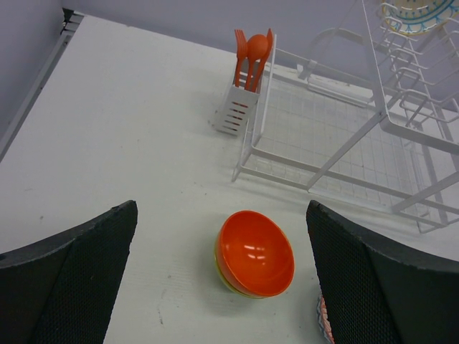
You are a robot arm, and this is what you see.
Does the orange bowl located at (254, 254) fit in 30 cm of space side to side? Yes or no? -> Yes.
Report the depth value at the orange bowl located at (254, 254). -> 38.6 cm.
